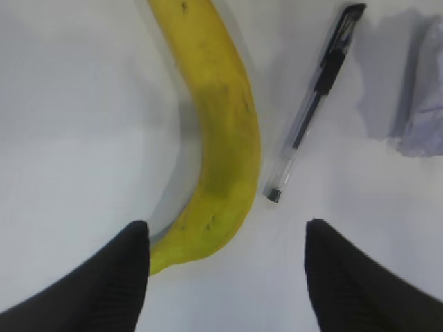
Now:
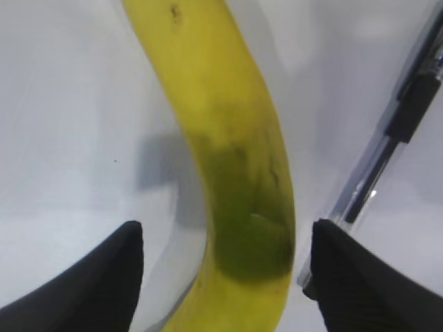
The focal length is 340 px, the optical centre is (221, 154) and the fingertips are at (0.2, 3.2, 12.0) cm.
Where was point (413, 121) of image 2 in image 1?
[330, 80]
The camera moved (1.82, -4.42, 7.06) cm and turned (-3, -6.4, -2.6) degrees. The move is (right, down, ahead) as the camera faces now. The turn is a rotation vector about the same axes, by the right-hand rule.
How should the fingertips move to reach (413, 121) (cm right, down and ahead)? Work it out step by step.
In image 1: (330, 80)
Lens distortion: small
Corrected for the turn = (330, 80) rotated by (3, 6.4, 2.6) degrees = (379, 64)
Shift in y = 64 - 121 = -57 px
Pixels from centre = 64 - 154 = -90 px
Depth = (focal length * move down - pixels from centre * move ahead) / shift = (340 * (-4.42) - (-90) * 7.06) / (-57) = (-1502.8 - (-635.4)) / (-57) = -867.4 / (-57) = 15.2 cm
Right of the camera = (x - centre x) * depth / focal length = (413 - 221) * 15.2 / 340 = 8.6 cm
Down from the camera = (y - centre y) * depth / focal length = (121 - 154) * 15.2 / 340 = -1.5 cm
From the fingertips = (right, down, depth) - fingertips = (8.6, -1.5, 15.2) - (0.2, 3.2, 12.0) = (8.4, -4.7, 3.2) cm
Is that point where the fingertips would close? no
